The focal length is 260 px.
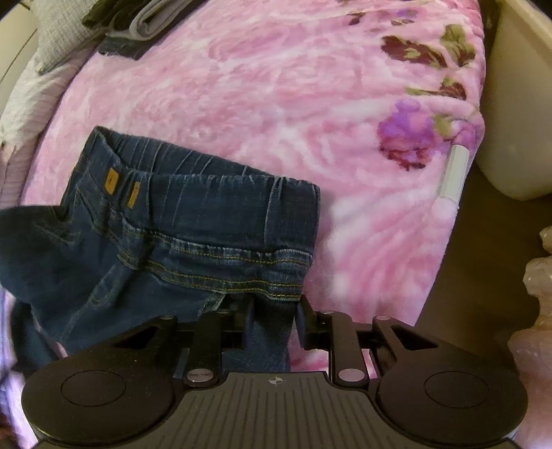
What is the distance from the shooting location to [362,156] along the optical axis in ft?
0.619

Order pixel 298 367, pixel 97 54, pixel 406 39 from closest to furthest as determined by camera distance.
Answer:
1. pixel 298 367
2. pixel 406 39
3. pixel 97 54

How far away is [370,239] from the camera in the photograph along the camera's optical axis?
0.602 feet

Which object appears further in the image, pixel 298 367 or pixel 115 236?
pixel 115 236

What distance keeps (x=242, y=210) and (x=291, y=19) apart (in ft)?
0.882

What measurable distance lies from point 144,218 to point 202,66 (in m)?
0.213

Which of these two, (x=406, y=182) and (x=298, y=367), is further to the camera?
(x=406, y=182)

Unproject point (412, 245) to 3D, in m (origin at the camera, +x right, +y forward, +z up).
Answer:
(0.104, 0.175, -0.004)

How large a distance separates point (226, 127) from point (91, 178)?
173 millimetres

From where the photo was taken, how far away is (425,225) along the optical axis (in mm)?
172

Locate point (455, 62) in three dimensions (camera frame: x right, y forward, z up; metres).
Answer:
(0.183, 0.163, 0.180)

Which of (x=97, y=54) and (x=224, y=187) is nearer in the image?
(x=224, y=187)

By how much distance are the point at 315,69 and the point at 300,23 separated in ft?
0.310

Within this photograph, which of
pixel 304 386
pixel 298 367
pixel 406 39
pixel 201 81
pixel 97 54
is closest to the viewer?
pixel 304 386

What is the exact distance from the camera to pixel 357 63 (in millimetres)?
196

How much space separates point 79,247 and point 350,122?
288 millimetres

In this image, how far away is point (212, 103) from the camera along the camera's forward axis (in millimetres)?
245

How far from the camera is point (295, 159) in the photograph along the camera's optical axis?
20.5cm

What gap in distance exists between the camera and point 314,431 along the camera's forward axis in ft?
0.133

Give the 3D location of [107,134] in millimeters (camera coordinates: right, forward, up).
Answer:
(-188, 225, 118)

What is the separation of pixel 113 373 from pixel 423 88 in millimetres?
273

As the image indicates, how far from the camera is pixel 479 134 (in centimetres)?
16.0

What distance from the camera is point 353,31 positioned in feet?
0.659
